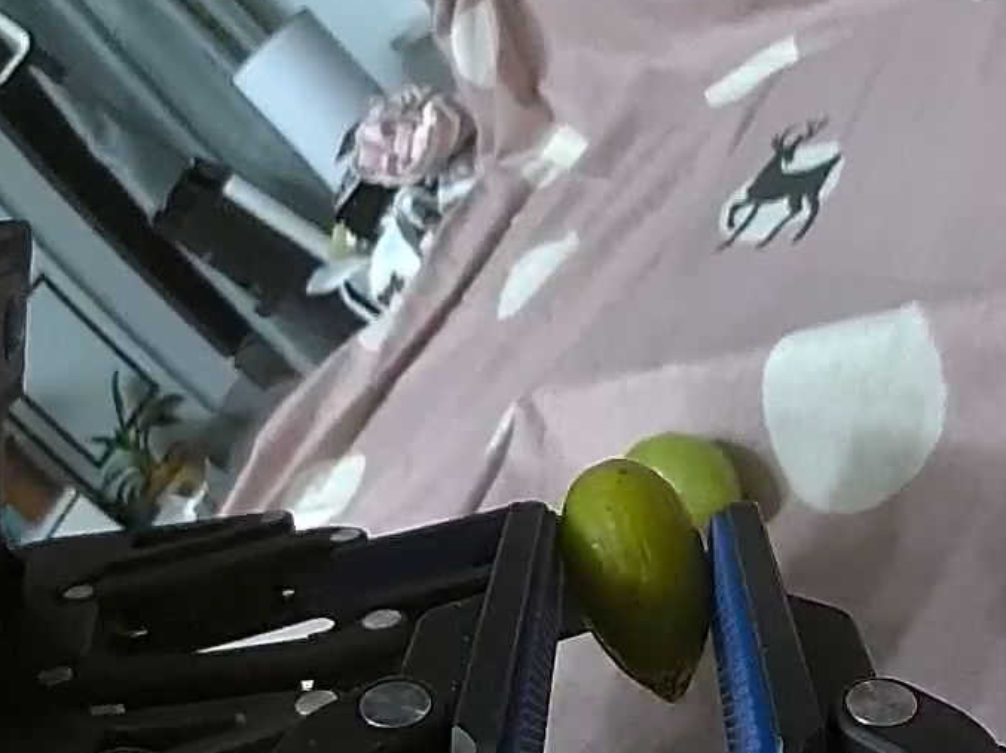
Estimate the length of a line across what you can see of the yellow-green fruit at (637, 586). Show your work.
Physical size ~ 3.1 cm
Opposite edges: (619, 459), (653, 693)
Size in pixels = sqrt((653 - 619)**2 + (693 - 459)**2) = 236 px
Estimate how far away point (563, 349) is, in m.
0.46
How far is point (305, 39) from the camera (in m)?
1.22
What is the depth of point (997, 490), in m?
0.22
